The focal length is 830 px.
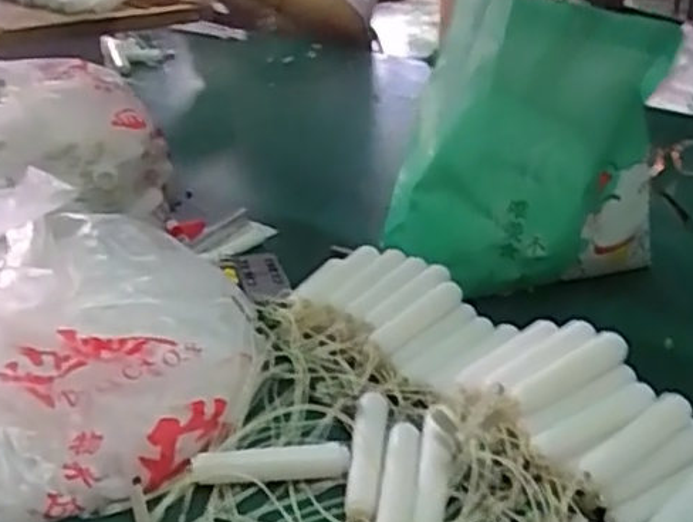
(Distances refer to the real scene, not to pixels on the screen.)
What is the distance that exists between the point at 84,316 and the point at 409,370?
22.1 cm

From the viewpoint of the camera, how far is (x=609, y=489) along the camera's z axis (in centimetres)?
45.0

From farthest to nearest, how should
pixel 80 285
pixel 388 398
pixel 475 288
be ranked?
pixel 475 288 > pixel 80 285 > pixel 388 398

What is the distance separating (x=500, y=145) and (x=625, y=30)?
124mm

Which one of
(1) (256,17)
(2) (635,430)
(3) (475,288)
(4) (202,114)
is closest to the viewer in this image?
(2) (635,430)

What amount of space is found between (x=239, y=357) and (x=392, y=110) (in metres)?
0.64

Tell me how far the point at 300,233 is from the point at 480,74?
0.848ft

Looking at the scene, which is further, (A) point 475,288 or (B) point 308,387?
(A) point 475,288

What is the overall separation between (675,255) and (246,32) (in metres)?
1.02

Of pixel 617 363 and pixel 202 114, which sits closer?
pixel 617 363

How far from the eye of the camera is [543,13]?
56.5 centimetres

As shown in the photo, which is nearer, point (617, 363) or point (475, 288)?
point (617, 363)

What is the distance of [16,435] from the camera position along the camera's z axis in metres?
0.47

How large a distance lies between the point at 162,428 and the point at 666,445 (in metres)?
0.29

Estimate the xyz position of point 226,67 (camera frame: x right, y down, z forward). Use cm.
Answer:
(-19.9, -32.0, 137.0)

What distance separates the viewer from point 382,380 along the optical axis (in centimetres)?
55.6

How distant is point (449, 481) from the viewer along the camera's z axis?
47.2 centimetres

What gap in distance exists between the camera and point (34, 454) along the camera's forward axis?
470 mm

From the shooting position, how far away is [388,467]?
0.48 m

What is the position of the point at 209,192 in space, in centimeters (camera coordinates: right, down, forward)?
(-15.3, -7.6, 92.6)

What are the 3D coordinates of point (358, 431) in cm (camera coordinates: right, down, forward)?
(0.7, 10.4, 50.8)

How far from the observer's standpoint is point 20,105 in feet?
2.20

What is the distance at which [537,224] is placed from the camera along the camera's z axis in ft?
2.10
